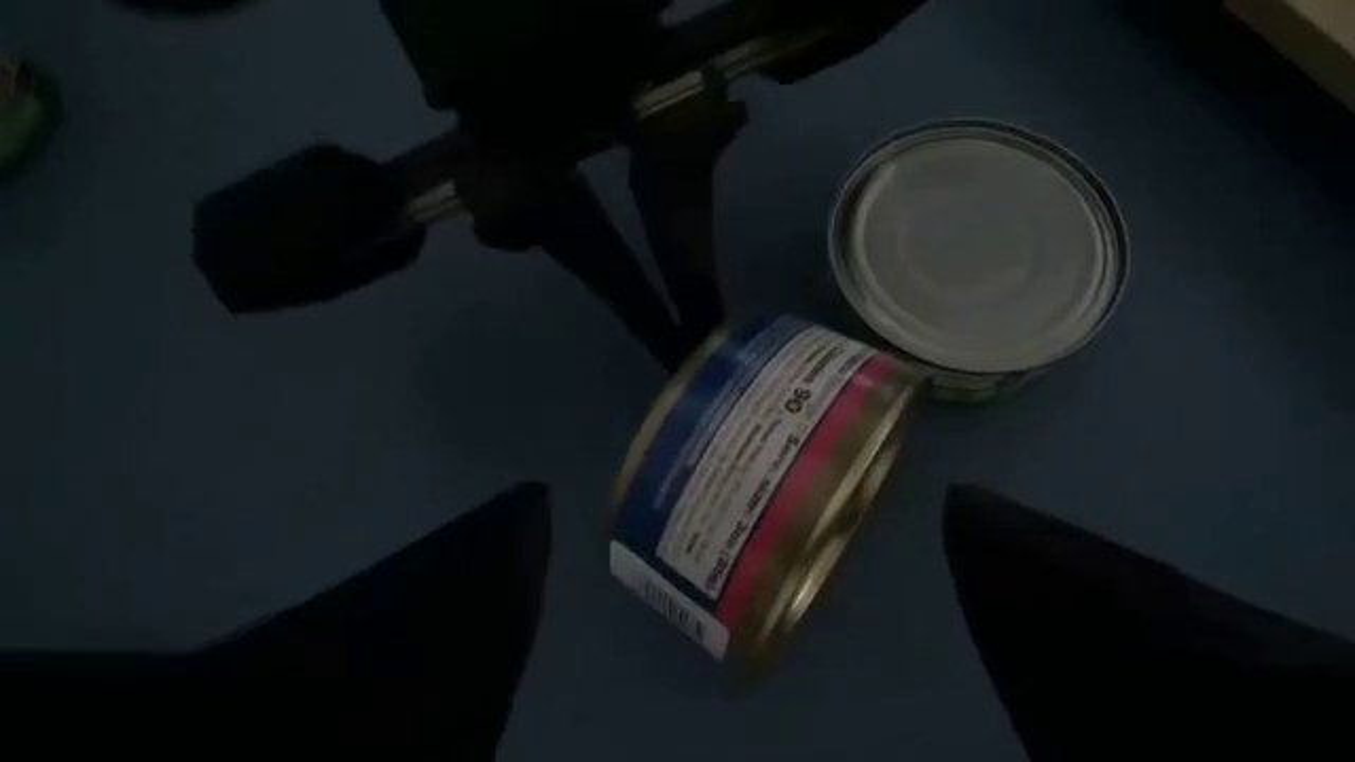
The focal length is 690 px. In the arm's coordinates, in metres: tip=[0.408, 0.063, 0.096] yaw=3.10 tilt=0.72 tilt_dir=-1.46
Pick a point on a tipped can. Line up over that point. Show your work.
Tipped can: pixel (756, 487)
Spot straight below the gripper: (754, 529)
Gap right in the image ≈ 0.001 m
Gap up in the image ≈ 0.008 m
Image right, in the arm's axes = (cos(yaw), sin(yaw)) = (cos(3.10), sin(3.10)) = (-0.999, 0.042)
Image up, in the arm's axes = (-sin(yaw), cos(yaw)) = (-0.042, -0.999)
Move = gap right × image right + gap up × image up = 0.001 × (-0.999, 0.042) + 0.008 × (-0.042, -0.999) = (-0.001, -0.008) m
New position = tip + move = (0.408, 0.063) + (-0.001, -0.008) = (0.407, 0.055) m
Length of the move = √((-0.001)² + (-0.008)²) = 0.008 m
Lined up before moving (within 0.02 m)? 0.008 < 0.02, so yes
